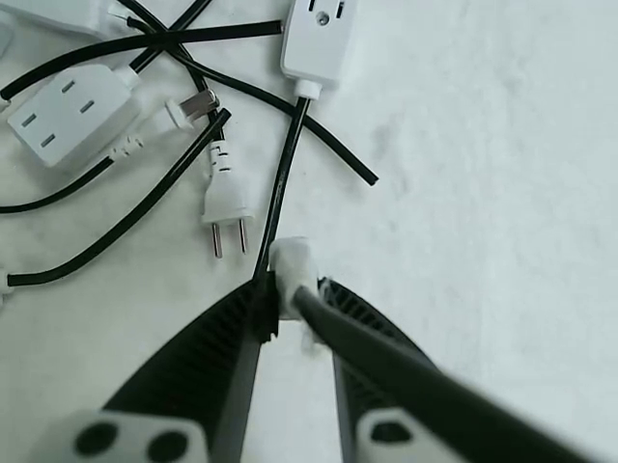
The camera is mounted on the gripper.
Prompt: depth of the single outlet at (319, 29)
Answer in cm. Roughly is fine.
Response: 18 cm

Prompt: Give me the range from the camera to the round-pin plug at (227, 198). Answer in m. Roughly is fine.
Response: 0.20 m

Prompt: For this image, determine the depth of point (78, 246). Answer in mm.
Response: 203 mm

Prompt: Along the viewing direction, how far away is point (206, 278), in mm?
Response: 202 mm

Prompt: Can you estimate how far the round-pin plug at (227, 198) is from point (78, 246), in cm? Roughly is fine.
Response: 7 cm

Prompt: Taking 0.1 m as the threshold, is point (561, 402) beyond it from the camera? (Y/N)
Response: Y

